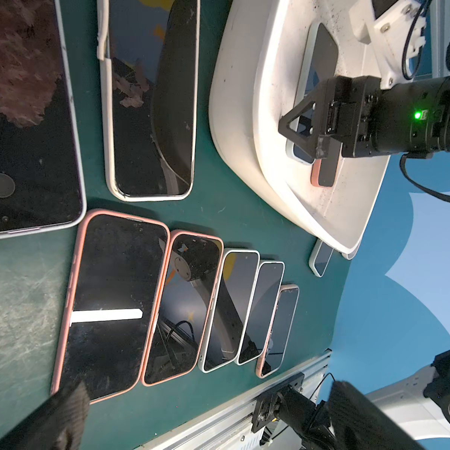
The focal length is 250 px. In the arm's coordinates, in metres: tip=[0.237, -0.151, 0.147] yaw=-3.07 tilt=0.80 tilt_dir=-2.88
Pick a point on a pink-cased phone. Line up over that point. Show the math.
Pink-cased phone: at (92, 213)
Going straight down, the gripper lands at: (83, 275)
Offset right in the picture ≈ 0.012 m
Offset up in the picture ≈ 0.040 m
Picture right, in the arm's axes = (cos(yaw), sin(yaw)) = (cos(-3.07), sin(-3.07)) = (-0.997, -0.072)
Picture up, in the arm's axes = (-sin(yaw), cos(yaw)) = (0.072, -0.997)
Move = offset right × picture right + offset up × picture up = 0.012 × (-0.997, -0.072) + 0.040 × (0.072, -0.997) = (-0.009, -0.041) m
Goal = tip + move = (0.237, -0.151) + (-0.009, -0.041) = (0.228, -0.192) m
Distance to move = √((-0.009)² + (-0.041)²) = 0.042 m
Already lined up (within 0.02 m)? 0.042 ≥ 0.02, so no
